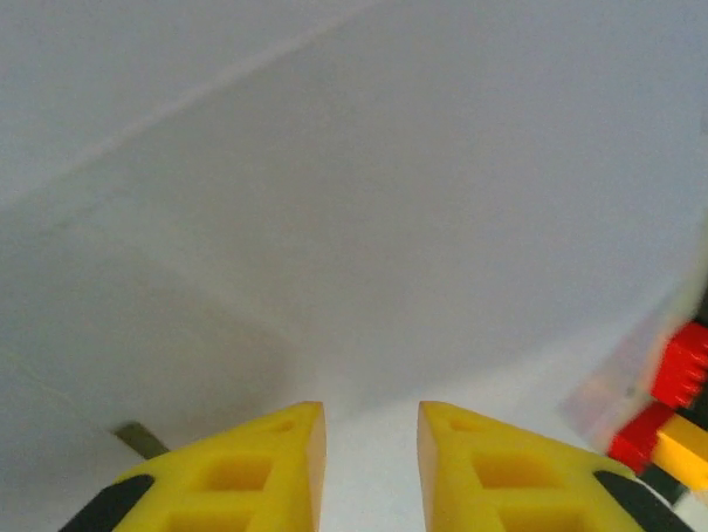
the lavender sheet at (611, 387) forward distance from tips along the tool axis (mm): 163
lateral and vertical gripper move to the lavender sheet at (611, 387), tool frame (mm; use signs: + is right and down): (161, 140)
